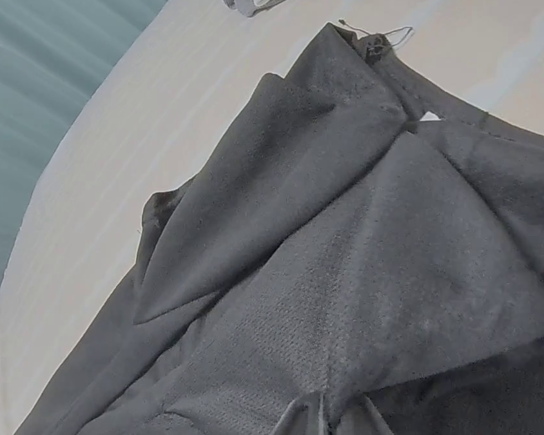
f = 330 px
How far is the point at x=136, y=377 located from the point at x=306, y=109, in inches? Approximately 7.2 in.
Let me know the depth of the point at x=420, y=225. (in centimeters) I'd estimate 9.7 cm.
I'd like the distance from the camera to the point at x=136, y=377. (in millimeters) Around 192 mm.
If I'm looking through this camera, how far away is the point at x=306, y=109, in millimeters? About 153 mm from the camera.
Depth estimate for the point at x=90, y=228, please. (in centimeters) It's roughly 42.0 cm from the lens.
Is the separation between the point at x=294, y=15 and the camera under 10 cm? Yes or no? No
